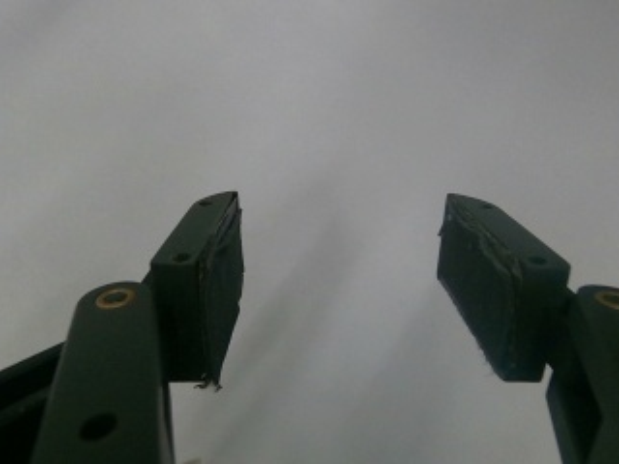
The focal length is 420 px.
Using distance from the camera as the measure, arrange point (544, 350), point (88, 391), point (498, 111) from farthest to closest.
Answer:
point (498, 111) → point (544, 350) → point (88, 391)

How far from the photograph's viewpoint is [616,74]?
19.7 cm

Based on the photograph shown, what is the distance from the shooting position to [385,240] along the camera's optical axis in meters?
0.167

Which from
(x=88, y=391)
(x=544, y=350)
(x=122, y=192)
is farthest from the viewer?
(x=122, y=192)

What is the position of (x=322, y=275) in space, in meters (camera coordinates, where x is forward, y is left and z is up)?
(0.162, -0.005, -0.017)

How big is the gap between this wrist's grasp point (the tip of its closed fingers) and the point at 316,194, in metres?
0.063

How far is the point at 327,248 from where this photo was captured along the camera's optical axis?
0.540ft

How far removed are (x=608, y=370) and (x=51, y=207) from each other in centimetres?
17.4

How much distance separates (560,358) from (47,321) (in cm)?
15.7

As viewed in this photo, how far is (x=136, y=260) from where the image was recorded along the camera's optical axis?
15.7 centimetres

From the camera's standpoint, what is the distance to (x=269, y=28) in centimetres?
18.6

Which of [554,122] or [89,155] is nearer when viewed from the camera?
[89,155]

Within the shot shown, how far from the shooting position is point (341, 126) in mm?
178

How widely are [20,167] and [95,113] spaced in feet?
0.114

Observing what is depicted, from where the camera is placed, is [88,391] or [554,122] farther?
[554,122]

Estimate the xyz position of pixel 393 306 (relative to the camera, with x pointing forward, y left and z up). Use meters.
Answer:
(0.161, -0.032, -0.029)

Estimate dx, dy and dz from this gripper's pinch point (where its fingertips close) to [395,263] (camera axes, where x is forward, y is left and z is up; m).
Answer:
(0.058, -0.028, -0.017)

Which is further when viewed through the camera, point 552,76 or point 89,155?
point 552,76

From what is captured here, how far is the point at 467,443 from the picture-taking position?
0.151m

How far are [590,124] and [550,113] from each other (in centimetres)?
2.0

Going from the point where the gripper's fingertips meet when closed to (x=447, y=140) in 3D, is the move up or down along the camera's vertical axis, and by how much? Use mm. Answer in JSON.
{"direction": "up", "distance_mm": 35}

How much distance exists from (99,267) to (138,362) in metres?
0.108

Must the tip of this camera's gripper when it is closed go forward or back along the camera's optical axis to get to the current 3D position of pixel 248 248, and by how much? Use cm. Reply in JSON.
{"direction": "forward", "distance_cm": 5.4}

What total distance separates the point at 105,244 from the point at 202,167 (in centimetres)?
4.6

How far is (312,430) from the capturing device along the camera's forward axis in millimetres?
148

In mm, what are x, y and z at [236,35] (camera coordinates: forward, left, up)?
(184, 32, 86)

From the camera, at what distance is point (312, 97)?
180 mm
